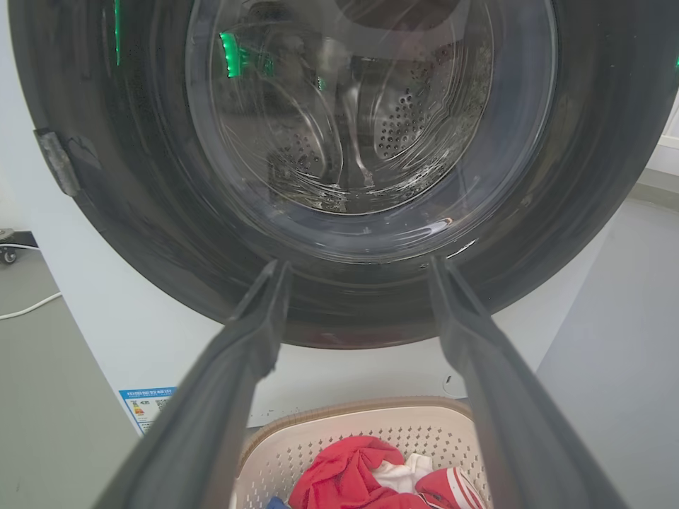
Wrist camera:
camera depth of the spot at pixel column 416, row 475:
44.4 cm
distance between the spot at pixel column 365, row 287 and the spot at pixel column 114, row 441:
47.5 cm
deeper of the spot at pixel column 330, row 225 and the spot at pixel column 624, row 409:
the spot at pixel column 624, row 409
